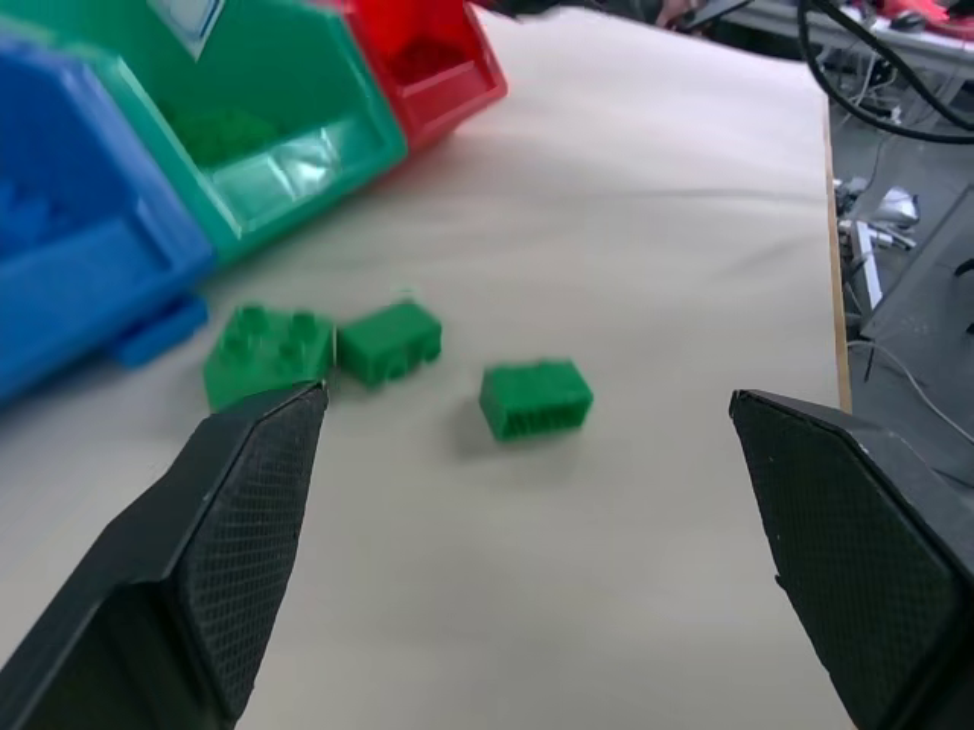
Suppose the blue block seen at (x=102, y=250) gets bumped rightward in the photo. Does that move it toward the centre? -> yes
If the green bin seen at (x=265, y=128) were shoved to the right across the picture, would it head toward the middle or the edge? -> the middle
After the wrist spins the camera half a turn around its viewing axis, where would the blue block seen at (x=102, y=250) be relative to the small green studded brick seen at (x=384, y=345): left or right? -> right
